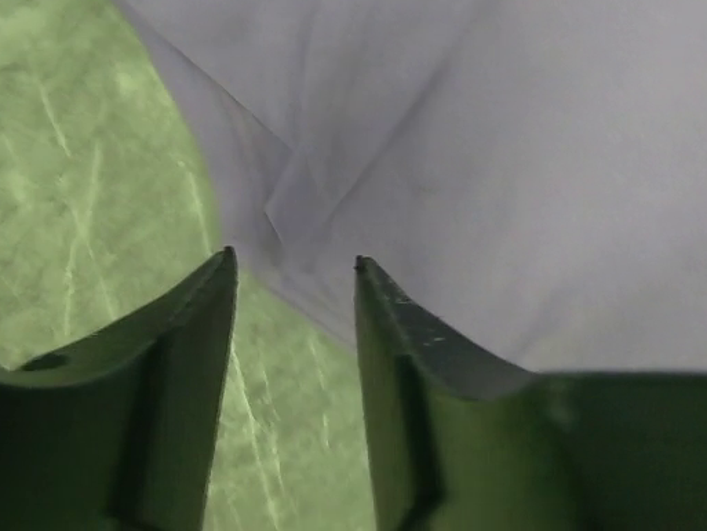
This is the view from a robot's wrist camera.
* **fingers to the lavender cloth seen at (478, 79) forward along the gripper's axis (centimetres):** 9
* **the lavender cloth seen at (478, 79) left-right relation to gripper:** right
